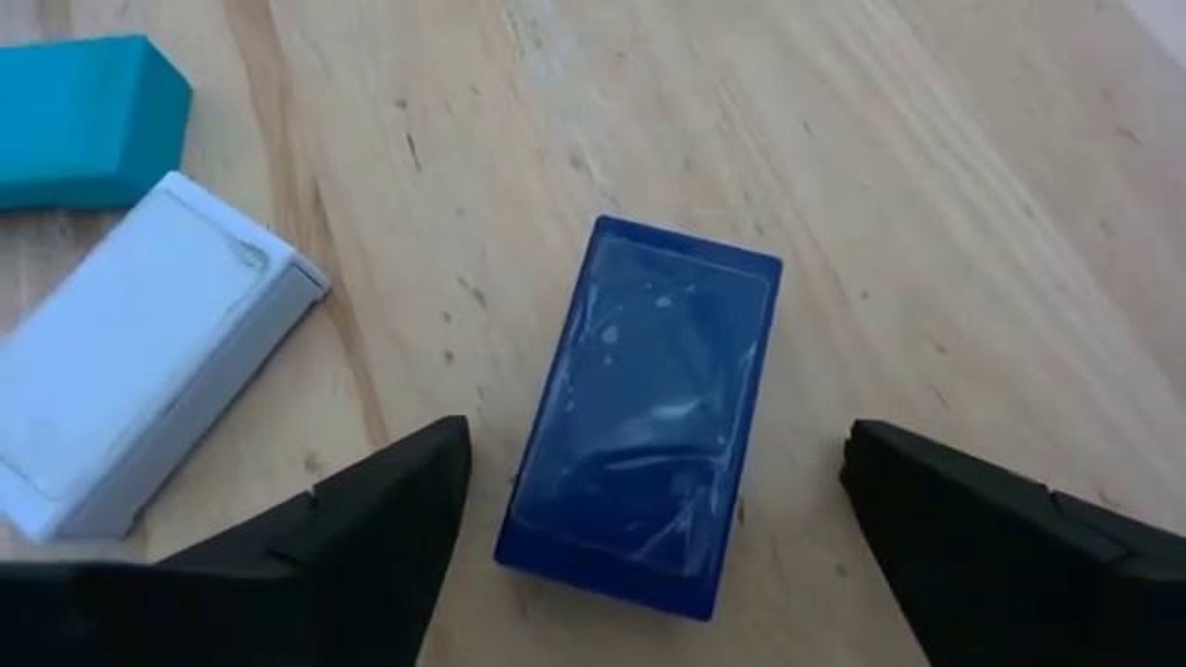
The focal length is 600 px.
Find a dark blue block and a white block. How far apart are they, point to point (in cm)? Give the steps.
Dark blue block: pixel (647, 436), depth ≈ 9.4 cm
White block: pixel (138, 371), depth ≈ 10.3 cm
Offset across the image ≈ 8.8 cm
Depth offset = 10.3 - 9.4 = 0.9 cm
Straight-line distance = √(offset across the image² + depth offset²) = √(8.8² + 0.9²) = 8.8 cm
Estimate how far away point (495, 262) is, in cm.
12.3
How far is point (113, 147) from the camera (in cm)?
11.8
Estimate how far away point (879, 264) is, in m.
0.12
